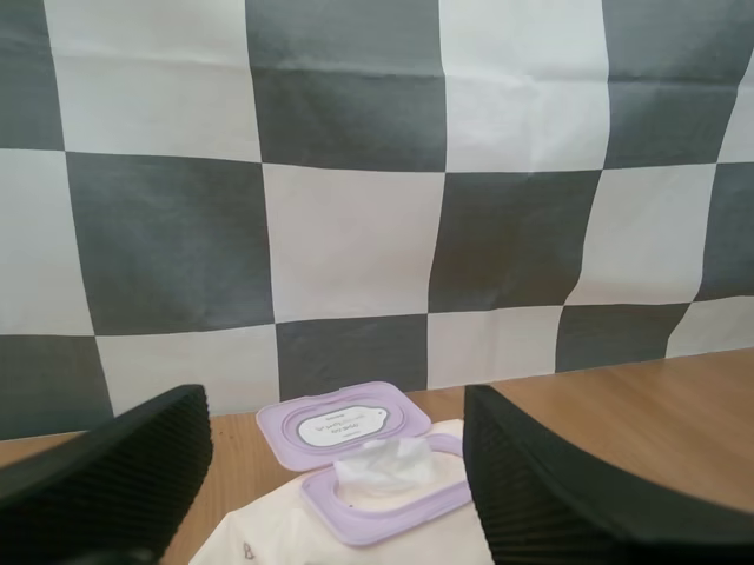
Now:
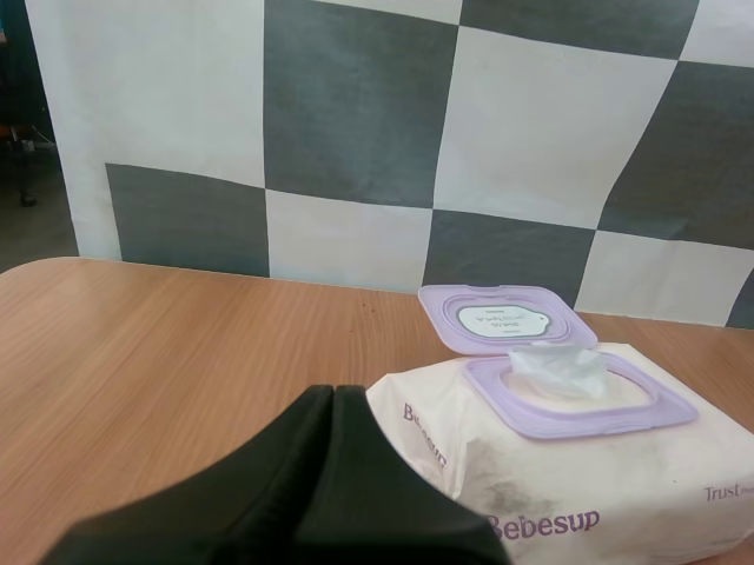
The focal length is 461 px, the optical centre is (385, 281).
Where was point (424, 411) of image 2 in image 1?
[261, 546]
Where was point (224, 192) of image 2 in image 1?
[48, 347]
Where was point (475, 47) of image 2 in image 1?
[280, 179]
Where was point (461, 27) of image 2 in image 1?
[263, 164]
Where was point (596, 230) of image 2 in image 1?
[428, 313]
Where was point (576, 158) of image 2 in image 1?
[391, 257]
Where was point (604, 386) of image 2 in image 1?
[432, 470]
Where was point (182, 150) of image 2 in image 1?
out of view
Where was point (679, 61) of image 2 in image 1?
[446, 173]
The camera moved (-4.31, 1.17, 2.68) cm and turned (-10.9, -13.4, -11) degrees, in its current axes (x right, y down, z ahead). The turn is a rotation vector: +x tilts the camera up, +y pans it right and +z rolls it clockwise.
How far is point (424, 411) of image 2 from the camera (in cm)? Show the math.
In image 1: (261, 546)
Lens distortion: small
Corrected for the turn = (261, 546) rotated by (10.9, 13.4, 11) degrees = (342, 417)
Shift in x = 342 - 424 = -82 px
Pixels from centre = 342 - 385 = -43 px
Depth = (focal length * move right - pixels from centre * move ahead) / shift = (461 * (-4.31) - (-43) * 2.68) / (-82) = (-1986.91 - (-115.24)) / (-82) = -1871.67 / (-82) = 22.8 cm
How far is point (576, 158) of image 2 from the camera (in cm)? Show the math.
In image 1: (391, 257)
Lens distortion: small
Corrected for the turn = (391, 257) rotated by (10.9, 13.4, 11) degrees = (516, 177)
Shift in x = 516 - 576 = -60 px
Pixels from centre = 516 - 385 = 131 px
Depth = (focal length * move right - pixels from centre * move ahead) / shift = (461 * (-4.31) - 131 * 2.68) / (-60) = (-1986.91 - 351.08) / (-60) = -2337.99 / (-60) = 39.0 cm
